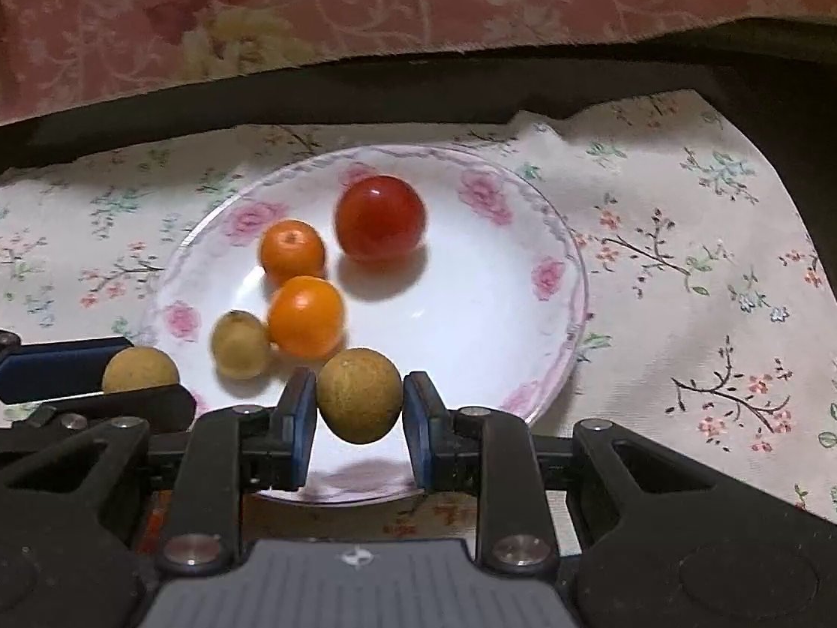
Query: Scanning this photo from top to bottom, which of the red tomato at (x=379, y=217) or the tan longan at (x=241, y=345) do you reach last?
Result: the tan longan
Query: Should I advise someone starting from the tan longan at (x=241, y=345) to search to the right in the image for the red tomato at (x=379, y=217)?
Result: yes
Query: If you packed items into a bag while scanning the picture left to right, would the red tomato at (x=379, y=217) go in after the tan longan at (x=241, y=345)?
Result: yes
